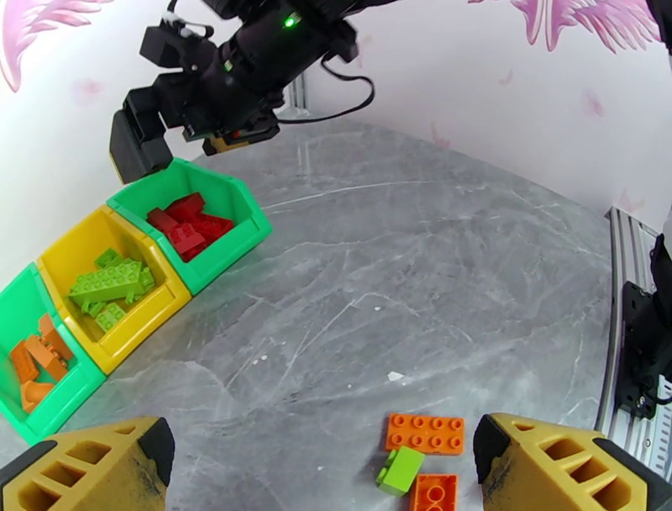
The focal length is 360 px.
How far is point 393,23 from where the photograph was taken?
539mm

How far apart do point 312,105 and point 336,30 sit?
0.632 m

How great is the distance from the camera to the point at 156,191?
42.3cm

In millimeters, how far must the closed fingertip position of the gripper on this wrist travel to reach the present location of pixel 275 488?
191

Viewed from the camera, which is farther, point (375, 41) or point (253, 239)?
point (375, 41)

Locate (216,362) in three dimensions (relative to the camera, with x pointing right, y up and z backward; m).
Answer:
(-0.103, -0.090, -0.310)

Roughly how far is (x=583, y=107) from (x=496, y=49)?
18.4cm

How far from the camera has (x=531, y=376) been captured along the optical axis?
280 mm

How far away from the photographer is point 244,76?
0.200 metres

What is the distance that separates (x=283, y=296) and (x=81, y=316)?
0.810ft

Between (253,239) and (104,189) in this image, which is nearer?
(253,239)

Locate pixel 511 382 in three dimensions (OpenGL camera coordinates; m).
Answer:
(0.173, -0.108, -0.278)

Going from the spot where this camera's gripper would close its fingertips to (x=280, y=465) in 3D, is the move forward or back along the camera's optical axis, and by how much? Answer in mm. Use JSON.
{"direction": "forward", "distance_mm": 154}

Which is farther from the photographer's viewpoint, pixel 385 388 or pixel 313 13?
pixel 385 388

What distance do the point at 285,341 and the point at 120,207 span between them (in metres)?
0.250

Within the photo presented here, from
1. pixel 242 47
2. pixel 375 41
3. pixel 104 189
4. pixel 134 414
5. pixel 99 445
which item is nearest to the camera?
pixel 99 445

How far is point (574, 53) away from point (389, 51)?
1.191 feet

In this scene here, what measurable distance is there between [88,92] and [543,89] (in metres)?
0.741

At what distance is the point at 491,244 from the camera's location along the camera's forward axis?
40.6 cm

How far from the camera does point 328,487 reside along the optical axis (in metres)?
0.229

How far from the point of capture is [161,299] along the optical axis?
0.311m

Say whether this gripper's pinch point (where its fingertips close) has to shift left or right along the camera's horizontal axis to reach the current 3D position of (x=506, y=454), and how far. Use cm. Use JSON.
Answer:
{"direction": "right", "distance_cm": 4.4}

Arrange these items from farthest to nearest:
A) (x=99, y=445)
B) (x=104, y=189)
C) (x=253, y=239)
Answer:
1. (x=104, y=189)
2. (x=253, y=239)
3. (x=99, y=445)

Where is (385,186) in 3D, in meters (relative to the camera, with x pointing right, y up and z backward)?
(0.088, 0.116, -0.497)

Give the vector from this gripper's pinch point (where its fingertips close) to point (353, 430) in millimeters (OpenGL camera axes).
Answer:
(20, -85, -173)

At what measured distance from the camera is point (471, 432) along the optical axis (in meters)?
0.252

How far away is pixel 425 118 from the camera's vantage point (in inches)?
24.96
